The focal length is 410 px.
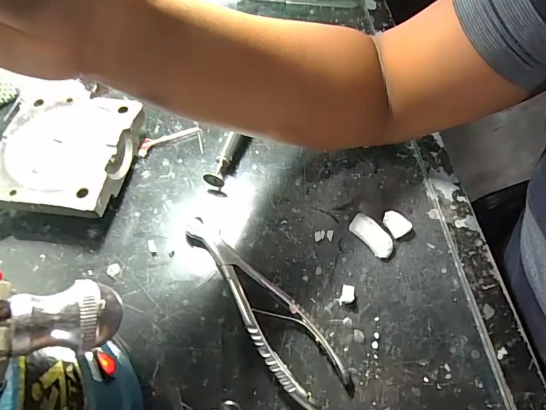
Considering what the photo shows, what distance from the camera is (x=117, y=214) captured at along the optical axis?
39.6cm

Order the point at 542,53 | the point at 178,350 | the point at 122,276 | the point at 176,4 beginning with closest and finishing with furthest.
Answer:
1. the point at 176,4
2. the point at 542,53
3. the point at 178,350
4. the point at 122,276

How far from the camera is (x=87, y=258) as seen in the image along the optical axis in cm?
37.5

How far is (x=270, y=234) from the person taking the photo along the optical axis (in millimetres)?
376

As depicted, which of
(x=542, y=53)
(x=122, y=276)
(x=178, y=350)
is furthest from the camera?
(x=122, y=276)

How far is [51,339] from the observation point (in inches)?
5.75

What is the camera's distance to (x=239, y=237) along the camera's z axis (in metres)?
0.378

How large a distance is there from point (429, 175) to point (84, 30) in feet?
1.072

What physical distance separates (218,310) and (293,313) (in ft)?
0.205

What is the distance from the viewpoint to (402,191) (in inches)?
15.45

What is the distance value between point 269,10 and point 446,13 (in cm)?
32.6

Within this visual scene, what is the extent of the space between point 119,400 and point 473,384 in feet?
0.825

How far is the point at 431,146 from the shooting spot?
416 mm

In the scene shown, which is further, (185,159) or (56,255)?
(185,159)

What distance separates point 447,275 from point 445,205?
0.073 metres

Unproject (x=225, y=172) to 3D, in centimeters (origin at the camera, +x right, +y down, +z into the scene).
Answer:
(-4.7, -3.3, 41.5)

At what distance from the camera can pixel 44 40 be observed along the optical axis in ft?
0.648

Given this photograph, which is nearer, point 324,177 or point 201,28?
point 201,28

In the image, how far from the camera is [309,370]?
31.5 centimetres

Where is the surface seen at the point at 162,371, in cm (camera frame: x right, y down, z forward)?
(-8.3, 12.7, 32.2)

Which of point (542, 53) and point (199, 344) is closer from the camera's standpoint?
point (542, 53)

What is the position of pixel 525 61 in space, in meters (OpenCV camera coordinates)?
(0.175, -0.099, 0.266)

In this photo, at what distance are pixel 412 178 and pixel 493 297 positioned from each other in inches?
5.19
